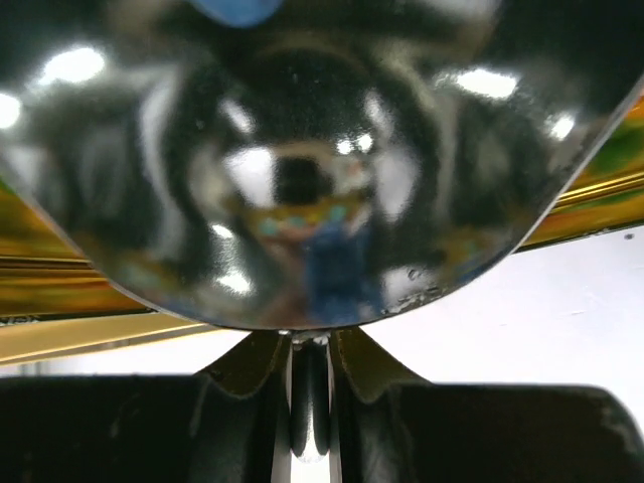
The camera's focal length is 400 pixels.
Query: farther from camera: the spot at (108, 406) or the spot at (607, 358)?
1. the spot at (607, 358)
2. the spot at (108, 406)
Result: 1. the spot at (607, 358)
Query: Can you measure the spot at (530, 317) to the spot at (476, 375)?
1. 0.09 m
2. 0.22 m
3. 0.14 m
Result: 1. 0.09 m
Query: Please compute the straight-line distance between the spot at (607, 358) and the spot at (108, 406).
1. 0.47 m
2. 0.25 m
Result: 1. 0.47 m
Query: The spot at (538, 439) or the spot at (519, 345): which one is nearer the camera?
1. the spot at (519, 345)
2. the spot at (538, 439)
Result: 2. the spot at (538, 439)
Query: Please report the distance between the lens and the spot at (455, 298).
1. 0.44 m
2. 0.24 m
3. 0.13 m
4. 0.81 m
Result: 1. 0.44 m
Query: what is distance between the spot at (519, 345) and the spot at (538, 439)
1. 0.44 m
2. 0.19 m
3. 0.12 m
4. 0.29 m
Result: 1. 0.44 m
